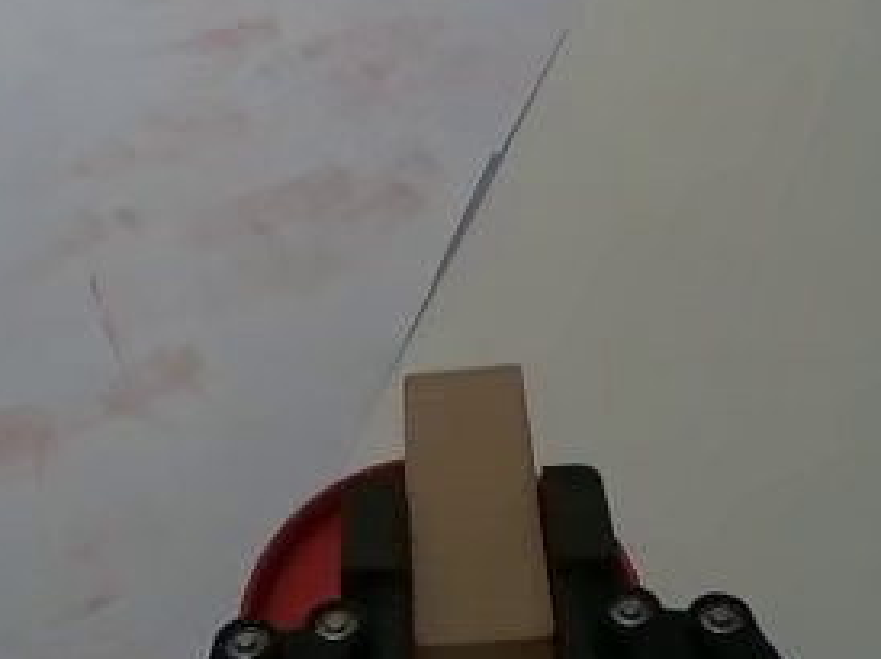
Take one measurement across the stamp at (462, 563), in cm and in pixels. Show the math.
Real size ≈ 1.8 cm
Endpoints: (409, 567), (547, 559)
Apparent size = √((547 − 409)² + (567 − 559)²) = 138 px
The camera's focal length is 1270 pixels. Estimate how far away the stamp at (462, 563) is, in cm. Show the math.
Depth = focal length × real size ÷ apparent size = 1270 × 1.8 ÷ 138 = 16.6 cm
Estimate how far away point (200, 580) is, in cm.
21.4
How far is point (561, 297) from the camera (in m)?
0.264
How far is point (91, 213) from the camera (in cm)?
28.5
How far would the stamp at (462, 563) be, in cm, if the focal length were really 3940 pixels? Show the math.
Depth = focal length × real size ÷ apparent size = 3940 × 1.8 ÷ 138 = 51.4 cm
